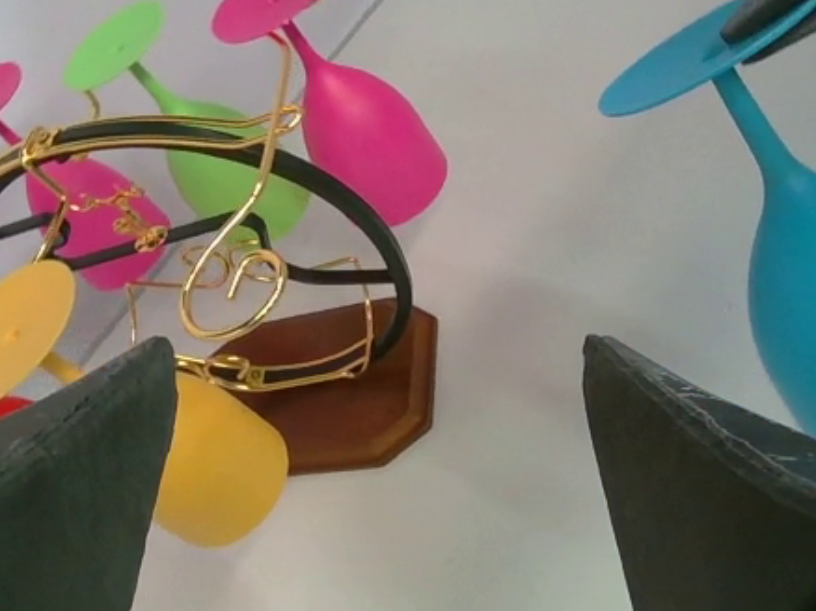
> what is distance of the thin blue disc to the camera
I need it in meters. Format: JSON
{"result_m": 0.232}
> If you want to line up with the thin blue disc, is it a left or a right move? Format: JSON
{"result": "right"}
